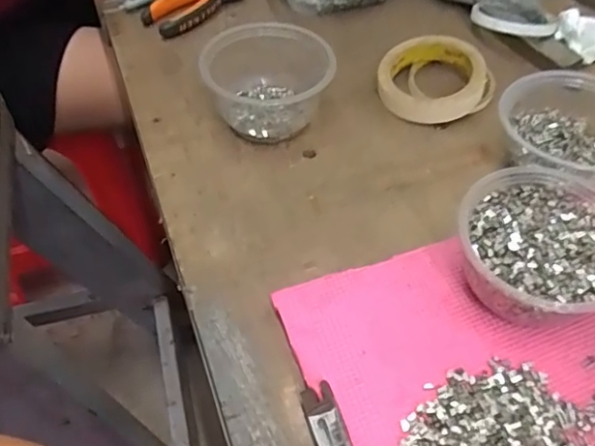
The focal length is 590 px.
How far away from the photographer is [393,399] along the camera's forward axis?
1.256ft

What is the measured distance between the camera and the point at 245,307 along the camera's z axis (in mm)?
437

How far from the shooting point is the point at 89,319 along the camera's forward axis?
1.21 meters

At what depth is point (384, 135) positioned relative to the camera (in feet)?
1.79

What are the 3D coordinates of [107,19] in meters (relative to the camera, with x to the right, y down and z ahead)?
(-0.209, -0.224, 0.656)

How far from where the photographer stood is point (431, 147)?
0.54 metres

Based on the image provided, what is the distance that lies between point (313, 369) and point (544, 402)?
5.82 inches

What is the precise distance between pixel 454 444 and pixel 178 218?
0.878ft

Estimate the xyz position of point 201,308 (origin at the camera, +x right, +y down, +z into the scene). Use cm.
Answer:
(-7.1, 6.3, 43.9)

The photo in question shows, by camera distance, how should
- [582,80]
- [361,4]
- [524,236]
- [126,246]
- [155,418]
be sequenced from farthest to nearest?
[155,418], [126,246], [361,4], [582,80], [524,236]

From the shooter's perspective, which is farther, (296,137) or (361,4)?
(361,4)

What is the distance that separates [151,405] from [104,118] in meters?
0.51

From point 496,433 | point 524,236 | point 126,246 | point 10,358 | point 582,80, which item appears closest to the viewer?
point 496,433

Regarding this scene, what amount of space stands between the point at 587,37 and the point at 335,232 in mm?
343

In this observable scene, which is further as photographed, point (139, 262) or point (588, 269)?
point (139, 262)

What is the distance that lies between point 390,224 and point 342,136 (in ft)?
0.35

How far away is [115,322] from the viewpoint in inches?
46.84

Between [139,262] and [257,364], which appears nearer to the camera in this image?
[257,364]

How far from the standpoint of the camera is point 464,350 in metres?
0.40

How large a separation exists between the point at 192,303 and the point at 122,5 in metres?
0.39

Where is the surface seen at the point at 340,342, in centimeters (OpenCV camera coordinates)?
(2.9, 8.2, 40.6)

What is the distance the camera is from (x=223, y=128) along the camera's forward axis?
1.796ft

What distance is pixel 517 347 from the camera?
1.326ft
